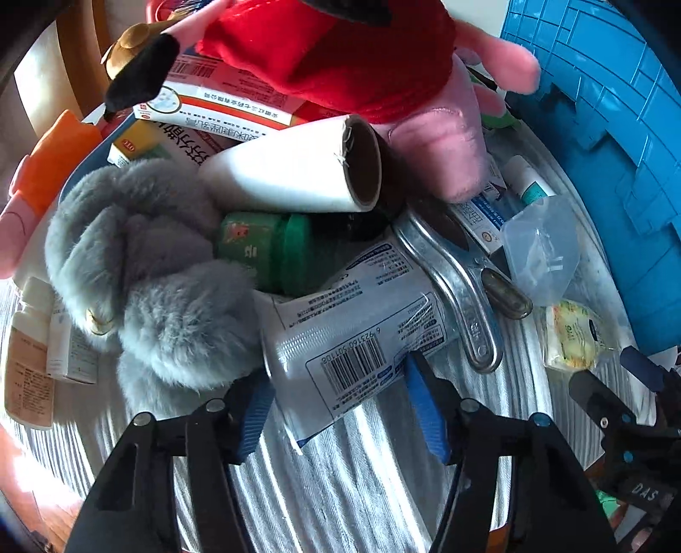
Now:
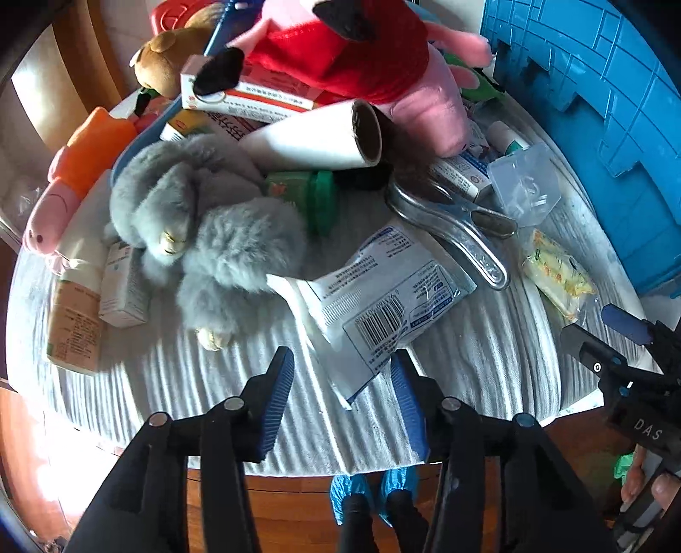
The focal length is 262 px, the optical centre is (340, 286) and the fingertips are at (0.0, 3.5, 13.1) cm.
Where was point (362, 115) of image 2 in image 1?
[358, 135]
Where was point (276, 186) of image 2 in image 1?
[236, 227]
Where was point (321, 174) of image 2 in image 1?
[295, 223]
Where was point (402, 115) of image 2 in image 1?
[404, 142]
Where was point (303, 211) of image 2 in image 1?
[264, 266]
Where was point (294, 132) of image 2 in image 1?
[263, 158]
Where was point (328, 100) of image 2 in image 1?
[313, 113]
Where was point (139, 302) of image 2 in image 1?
[85, 363]
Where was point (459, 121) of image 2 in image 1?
[477, 159]
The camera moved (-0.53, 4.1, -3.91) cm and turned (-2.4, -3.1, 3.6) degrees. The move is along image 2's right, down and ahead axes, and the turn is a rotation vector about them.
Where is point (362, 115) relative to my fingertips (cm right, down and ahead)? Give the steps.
Match in image 1: (358, 135)
Lens distortion: too large to triangulate
Estimated depth ≈ 14.3 cm
Right of the camera ≈ 1.4 cm
Down from the camera ≈ -11.1 cm
From the fingertips = (right, down, depth) - fingertips = (1.4, -11.1, 14.3) - (0.0, 3.5, 13.1) = (1.4, -14.6, 1.2) cm
If I closed now, would that point be between the fingertips? no
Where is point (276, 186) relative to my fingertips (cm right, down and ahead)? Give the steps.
Match in image 1: (236, 227)
Lens distortion: too large to triangulate
Estimated depth ≈ 15.1 cm
Right of the camera ≈ -4.0 cm
Down from the camera ≈ -6.2 cm
From the fingertips = (right, down, depth) - fingertips = (-4.0, -6.2, 15.1) - (0.0, 3.5, 13.1) = (-4.0, -9.7, 2.0) cm
If I closed now, would that point be between the fingertips? no
